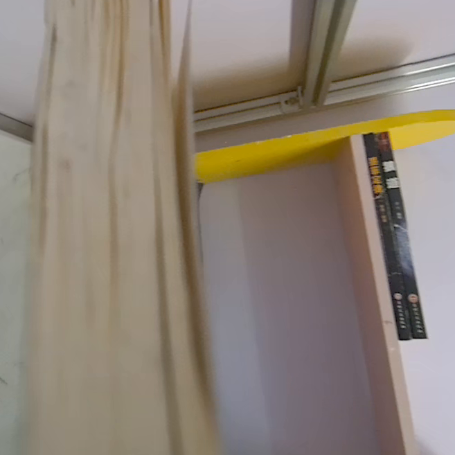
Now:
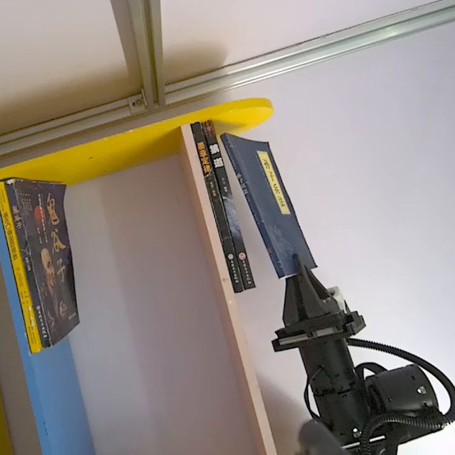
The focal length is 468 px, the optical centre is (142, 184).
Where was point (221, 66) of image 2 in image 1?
[400, 65]
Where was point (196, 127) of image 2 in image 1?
[369, 138]
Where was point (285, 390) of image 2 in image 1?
[437, 452]
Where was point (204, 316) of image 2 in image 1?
[347, 355]
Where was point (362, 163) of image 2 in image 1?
out of view
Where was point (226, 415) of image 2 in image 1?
out of view
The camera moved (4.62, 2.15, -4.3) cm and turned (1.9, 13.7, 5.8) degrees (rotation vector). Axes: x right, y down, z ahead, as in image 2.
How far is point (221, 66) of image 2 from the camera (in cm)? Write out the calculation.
Same point in image 1: (400, 65)
Lens distortion: small, but non-square pixels can throw off triangulation
Depth ≈ 77.0 cm
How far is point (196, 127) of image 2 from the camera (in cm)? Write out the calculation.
Same point in image 1: (369, 138)
Lens distortion: small
Without the rotation = (369, 138) rotated by (-1.9, -13.7, -5.8) degrees = (238, 141)
Shift in x = 238 − 196 = 42 px
Pixels from centre = 238 − 142 = 96 px
Depth = (focal length × move right − pixels from centre × move ahead) / shift = (468 × 4.62 − 96 × (-4.3)) / 42 = (2162.16 − (-412.8)) / 42 = 2574.96 / 42 = 61.3 cm
